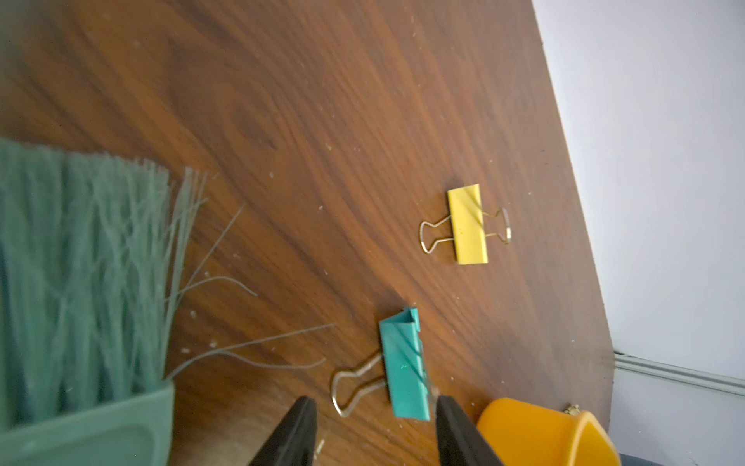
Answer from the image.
Under the rule 'ignore the brush seen at column 80, row 262 unless it is the farther of it and the yellow clip seen at column 468, row 224 from the lens', is the brush seen at column 80, row 262 ignored?
a) yes
b) no
a

Suppose one were moved onto the camera's line of sight to the other, both keeping their distances. Which of the brush seen at column 80, row 262 or the teal clip seen at column 403, row 363 would do the blocking?
a) the teal clip
b) the brush
b

Which side edge of the image is the teal clip seen at column 403, row 363 not nearer to than the brush seen at column 80, row 262, right or left?
a) right
b) left
b

On which side should I place a label so it sits over the brush seen at column 80, row 262, right or left?
a) right
b) left
b

